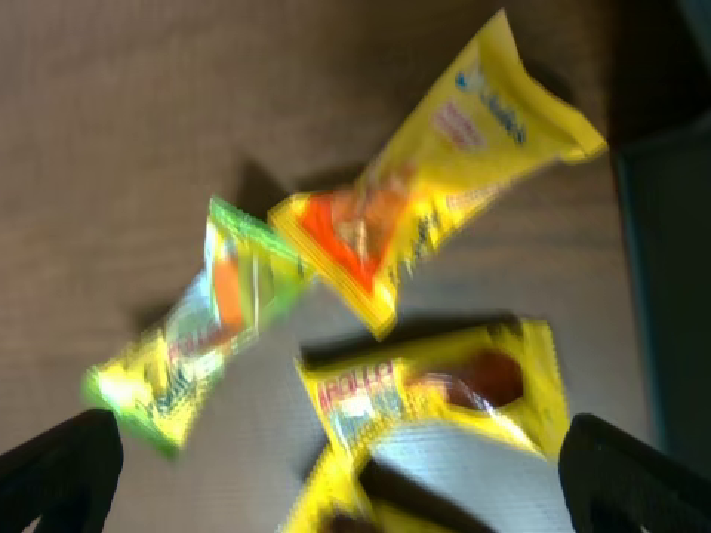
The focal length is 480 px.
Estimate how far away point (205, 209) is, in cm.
23.1
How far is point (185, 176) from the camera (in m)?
0.231
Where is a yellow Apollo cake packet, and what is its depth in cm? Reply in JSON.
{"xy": [489, 128], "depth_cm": 17.0}
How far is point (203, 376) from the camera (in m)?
0.211
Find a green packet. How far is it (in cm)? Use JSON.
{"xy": [153, 384], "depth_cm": 21.1}
